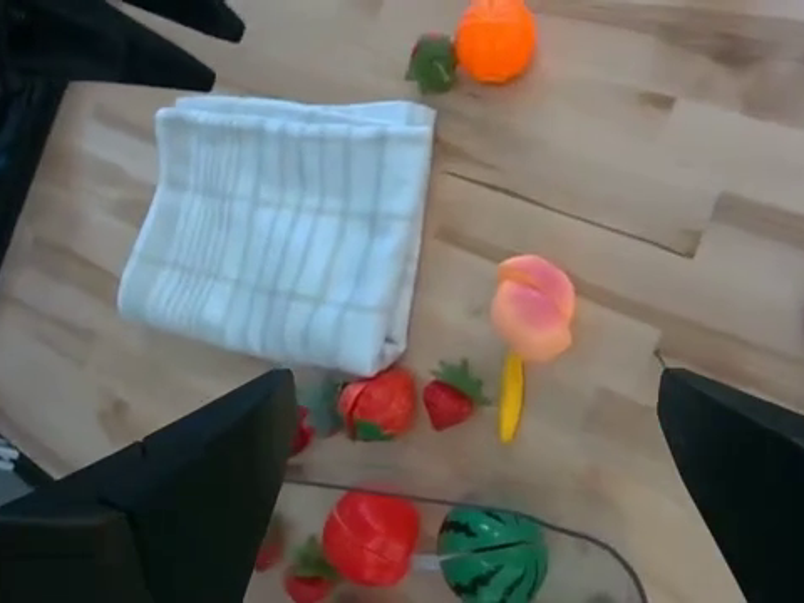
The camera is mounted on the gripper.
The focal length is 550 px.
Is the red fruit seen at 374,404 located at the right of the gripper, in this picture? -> no
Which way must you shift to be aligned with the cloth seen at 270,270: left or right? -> left
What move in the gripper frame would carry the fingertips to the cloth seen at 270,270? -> left 131 mm; down 61 mm; forward 270 mm
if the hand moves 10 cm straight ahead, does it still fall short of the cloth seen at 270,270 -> yes
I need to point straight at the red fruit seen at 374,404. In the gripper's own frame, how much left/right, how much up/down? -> left 52 mm; down 123 mm
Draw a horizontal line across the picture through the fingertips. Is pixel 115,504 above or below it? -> below
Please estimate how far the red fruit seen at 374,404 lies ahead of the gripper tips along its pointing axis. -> 196 mm
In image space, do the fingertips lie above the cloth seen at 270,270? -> no
